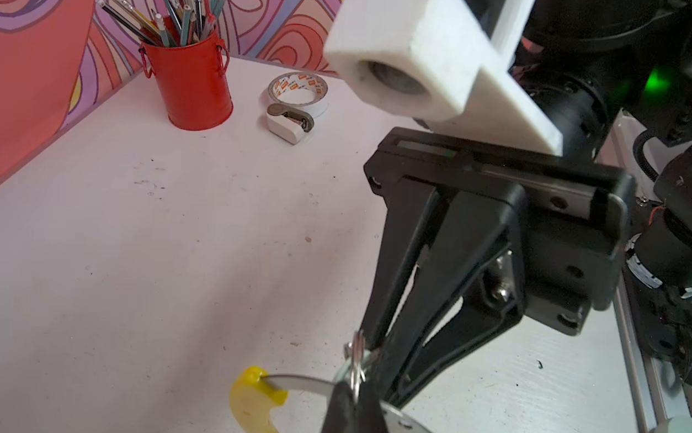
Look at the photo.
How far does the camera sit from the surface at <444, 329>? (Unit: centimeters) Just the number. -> 15
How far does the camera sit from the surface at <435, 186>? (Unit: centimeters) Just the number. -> 14
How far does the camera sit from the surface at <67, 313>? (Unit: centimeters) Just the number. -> 36
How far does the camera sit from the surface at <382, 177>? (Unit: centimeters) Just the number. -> 16
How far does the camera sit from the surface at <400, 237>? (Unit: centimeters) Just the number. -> 14
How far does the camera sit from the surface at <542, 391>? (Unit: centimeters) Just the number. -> 32
